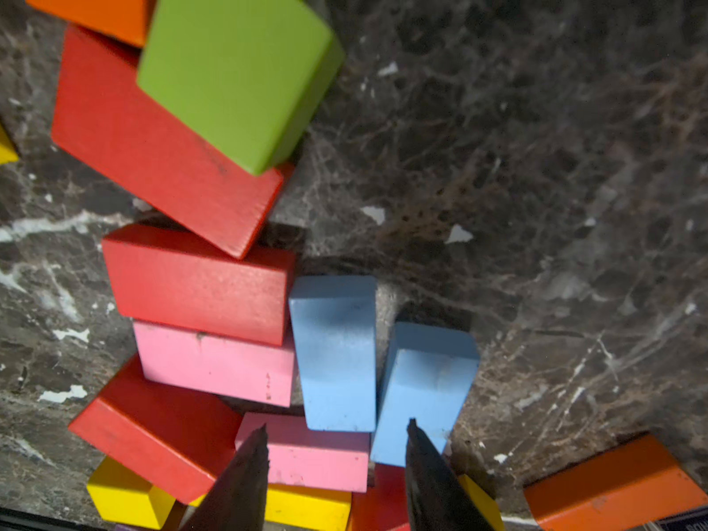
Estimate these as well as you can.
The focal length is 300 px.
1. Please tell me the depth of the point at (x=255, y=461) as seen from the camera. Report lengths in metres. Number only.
0.077
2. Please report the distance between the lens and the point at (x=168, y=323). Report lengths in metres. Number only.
0.102
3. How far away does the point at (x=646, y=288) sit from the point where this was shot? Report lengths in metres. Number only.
0.107
